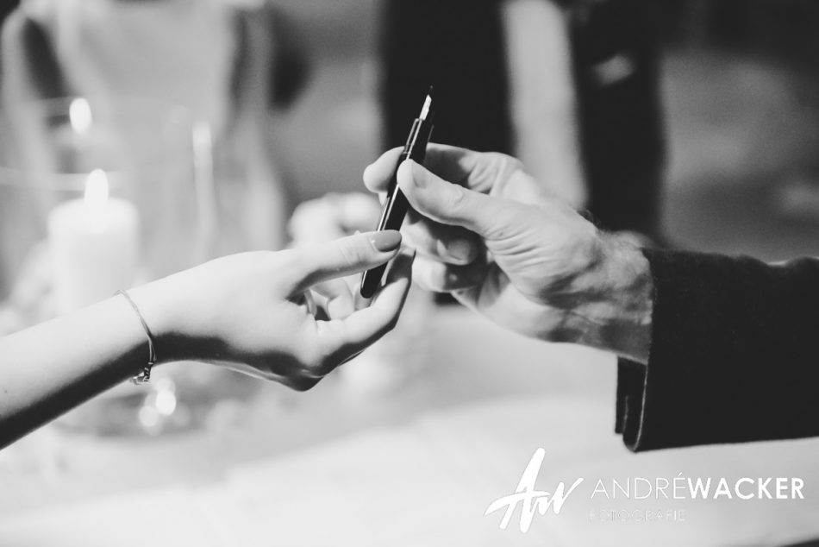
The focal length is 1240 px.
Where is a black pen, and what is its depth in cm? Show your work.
Location: (395, 192)
Edges: (365, 298), (431, 89)
Size in the image = √((431 − 365)² + (298 − 89)²) = 219 px
Actual size ≈ 12.8 cm
Depth = focal length × actual size ÷ size in the image = 1240 × 12.8 ÷ 219 = 72.5 cm
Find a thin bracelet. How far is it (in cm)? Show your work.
Location: (151, 348)
Edges: (127, 292), (149, 380)
Size in the image = √((149 − 127)² + (380 − 292)²) = 91 px
Actual size ≈ 5.1 cm
Depth = focal length × actual size ÷ size in the image = 1240 × 5.1 ÷ 91 = 69.5 cm
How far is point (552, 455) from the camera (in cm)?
82.8
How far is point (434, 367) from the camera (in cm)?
94.1
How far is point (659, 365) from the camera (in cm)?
77.3
